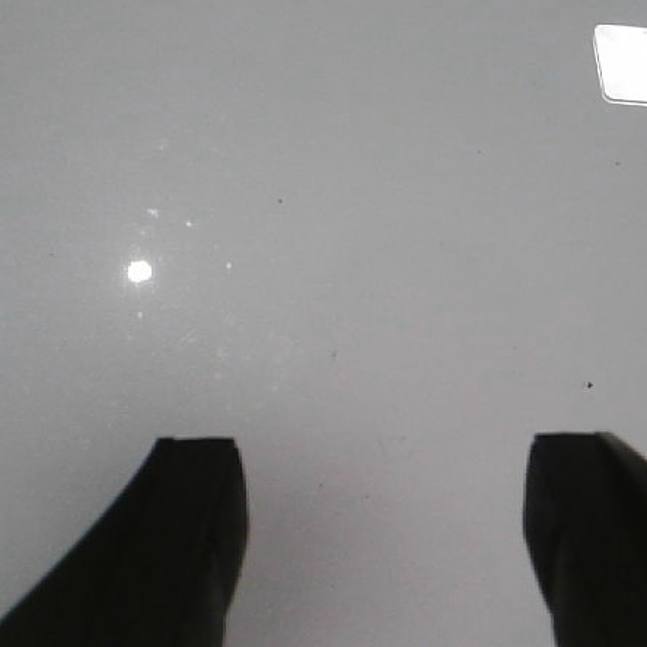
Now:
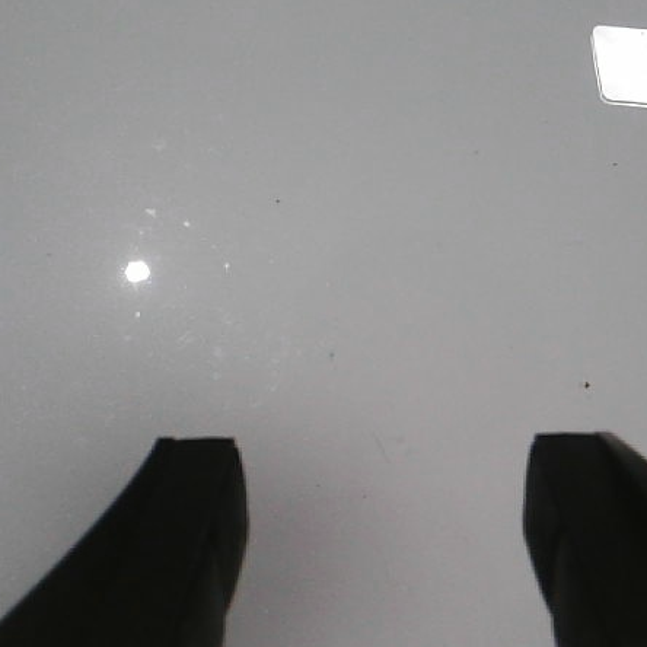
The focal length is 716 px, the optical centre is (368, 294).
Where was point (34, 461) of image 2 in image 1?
[36, 461]
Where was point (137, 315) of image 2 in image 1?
[139, 315]
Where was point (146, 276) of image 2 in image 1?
[148, 276]
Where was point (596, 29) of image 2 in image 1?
[598, 28]
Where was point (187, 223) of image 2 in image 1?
[188, 223]
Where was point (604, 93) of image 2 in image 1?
[606, 93]
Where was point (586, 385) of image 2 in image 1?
[589, 385]
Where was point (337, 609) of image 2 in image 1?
[339, 610]
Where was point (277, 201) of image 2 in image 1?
[279, 201]
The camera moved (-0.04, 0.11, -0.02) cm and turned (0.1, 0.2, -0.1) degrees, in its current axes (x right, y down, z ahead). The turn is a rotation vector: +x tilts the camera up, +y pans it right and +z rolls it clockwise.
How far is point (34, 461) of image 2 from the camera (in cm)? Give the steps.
In image 1: (36, 461)
Lens distortion: small
Corrected for the turn = (36, 461) rotated by (-0.1, -0.2, 0.1) degrees = (33, 462)
Shift in x = 33 - 34 = -1 px, too small to triangulate
Estimated depth ≈ 37.3 cm
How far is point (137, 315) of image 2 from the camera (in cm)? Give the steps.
In image 1: (139, 315)
Lens distortion: small
Corrected for the turn = (139, 315) rotated by (-0.1, -0.2, 0.1) degrees = (136, 316)
Shift in x = 136 - 137 = -1 px, too small to triangulate
Estimated depth ≈ 41.8 cm
